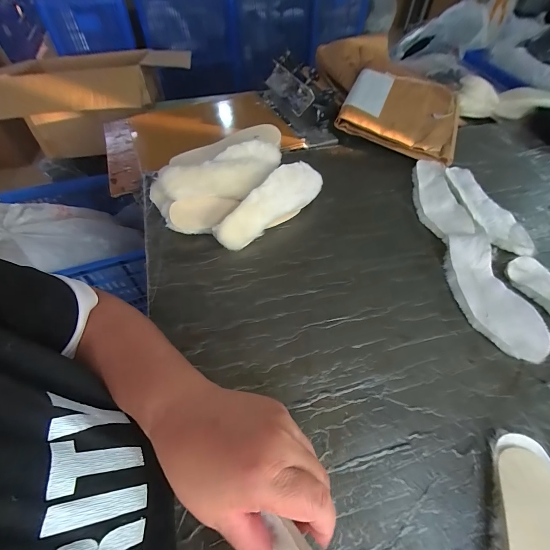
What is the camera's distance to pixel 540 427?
0.373m

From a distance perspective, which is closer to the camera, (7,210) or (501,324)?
(501,324)

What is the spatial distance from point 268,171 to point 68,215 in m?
0.561

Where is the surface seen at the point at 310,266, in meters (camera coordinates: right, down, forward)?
(0.065, -0.016, 0.517)

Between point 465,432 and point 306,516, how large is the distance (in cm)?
31.1

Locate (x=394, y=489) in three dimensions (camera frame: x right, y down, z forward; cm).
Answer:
(13.8, 24.8, 33.1)

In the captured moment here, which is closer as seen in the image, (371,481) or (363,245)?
(371,481)

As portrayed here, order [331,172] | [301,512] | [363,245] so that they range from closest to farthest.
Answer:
[301,512], [363,245], [331,172]

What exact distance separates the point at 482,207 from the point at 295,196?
15.35 inches

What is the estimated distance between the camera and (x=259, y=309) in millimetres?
458

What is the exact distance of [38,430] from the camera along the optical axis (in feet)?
0.589

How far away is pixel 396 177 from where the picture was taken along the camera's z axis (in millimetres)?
654

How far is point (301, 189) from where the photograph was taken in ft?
1.824

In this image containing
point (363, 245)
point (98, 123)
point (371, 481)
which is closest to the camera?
point (371, 481)

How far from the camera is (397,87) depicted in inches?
30.97

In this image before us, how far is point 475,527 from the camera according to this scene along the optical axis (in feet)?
1.026

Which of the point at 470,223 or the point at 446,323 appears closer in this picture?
the point at 446,323

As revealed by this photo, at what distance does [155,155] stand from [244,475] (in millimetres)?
1019

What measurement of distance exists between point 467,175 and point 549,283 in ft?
0.962

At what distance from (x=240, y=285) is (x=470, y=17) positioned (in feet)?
4.823

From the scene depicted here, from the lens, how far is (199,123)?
80.3cm

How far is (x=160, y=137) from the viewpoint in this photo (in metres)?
0.856

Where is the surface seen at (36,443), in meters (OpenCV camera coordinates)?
(-0.147, 0.104, 0.176)
